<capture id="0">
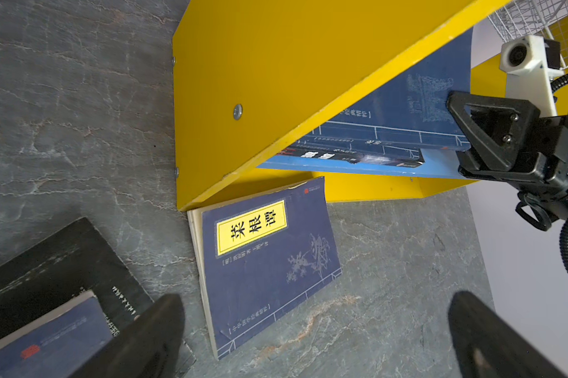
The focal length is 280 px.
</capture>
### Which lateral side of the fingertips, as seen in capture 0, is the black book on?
left

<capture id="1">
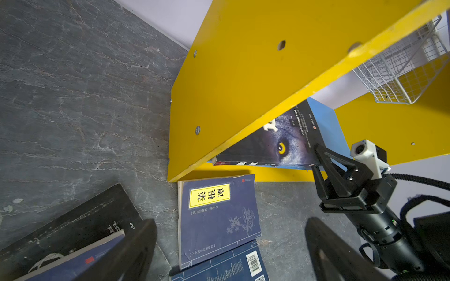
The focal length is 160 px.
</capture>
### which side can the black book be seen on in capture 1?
left

